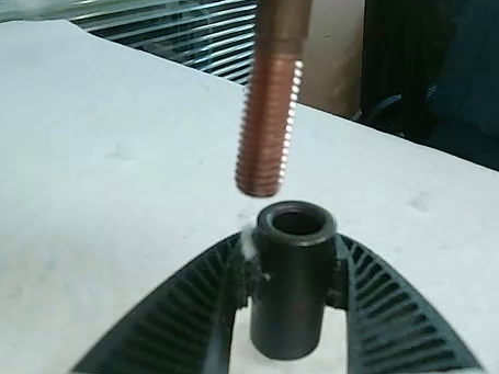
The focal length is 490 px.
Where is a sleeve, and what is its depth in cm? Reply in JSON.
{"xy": [294, 302], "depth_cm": 12.4}
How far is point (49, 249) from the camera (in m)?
0.31
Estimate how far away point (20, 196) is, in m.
0.36
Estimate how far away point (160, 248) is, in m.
0.32
